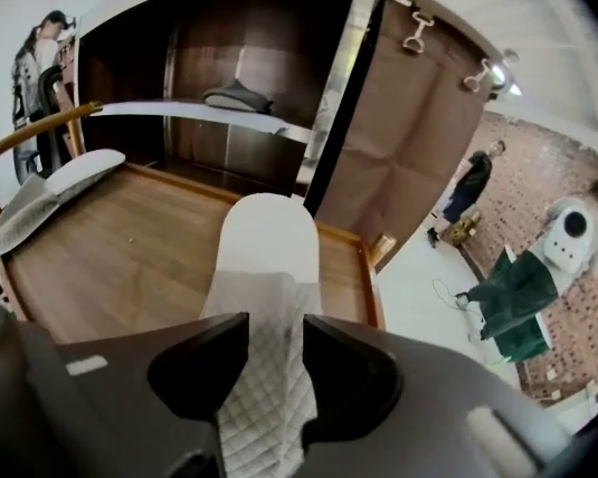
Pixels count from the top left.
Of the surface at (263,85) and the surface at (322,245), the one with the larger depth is the surface at (263,85).
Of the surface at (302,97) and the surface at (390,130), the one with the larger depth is the surface at (302,97).
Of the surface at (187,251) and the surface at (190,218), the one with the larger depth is the surface at (190,218).
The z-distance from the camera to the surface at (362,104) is 21 centimeters.
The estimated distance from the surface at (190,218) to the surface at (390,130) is 35 centimeters.
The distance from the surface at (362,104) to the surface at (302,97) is 44 centimeters.
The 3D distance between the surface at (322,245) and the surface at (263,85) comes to 65 centimeters.
